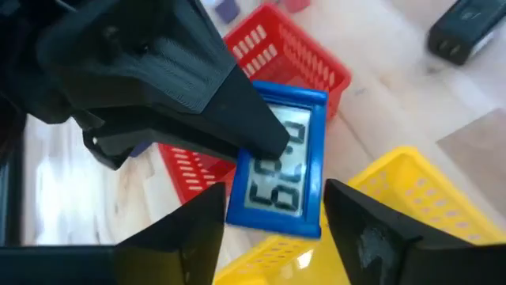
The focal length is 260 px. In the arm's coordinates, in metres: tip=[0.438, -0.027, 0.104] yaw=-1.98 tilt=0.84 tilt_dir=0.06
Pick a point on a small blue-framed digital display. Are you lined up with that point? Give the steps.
Small blue-framed digital display: at (281, 165)
Spot straight below the gripper: (278, 189)
Error right in the picture ≈ 0.006 m
Error up in the picture ≈ 0.007 m
Picture right, in the arm's axes = (cos(yaw), sin(yaw)) = (cos(-1.98), sin(-1.98)) = (-0.398, -0.917)
Picture up, in the arm's axes = (-sin(yaw), cos(yaw)) = (0.917, -0.398)
Move = error right × picture right + error up × picture up = 0.006 × (-0.398, -0.917) + 0.007 × (0.917, -0.398) = (0.004, -0.008) m
New position = tip + move = (0.438, -0.027) + (0.004, -0.008) = (0.442, -0.035) m
Distance to move = √(0.004² + (-0.008)²) = 0.009 m
Lined up (within 0.02 m)? 0.009 < 0.02, so yes
